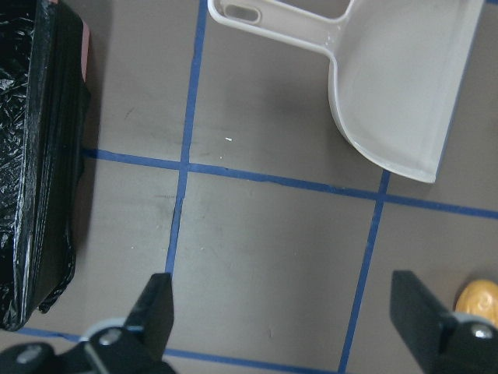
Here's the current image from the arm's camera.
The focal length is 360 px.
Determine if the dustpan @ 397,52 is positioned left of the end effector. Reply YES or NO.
NO.
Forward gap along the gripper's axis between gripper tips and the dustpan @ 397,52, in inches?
11.3
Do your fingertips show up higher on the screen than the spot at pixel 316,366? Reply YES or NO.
YES.
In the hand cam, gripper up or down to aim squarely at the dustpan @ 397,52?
up
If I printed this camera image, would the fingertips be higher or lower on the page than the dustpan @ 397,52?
Lower.
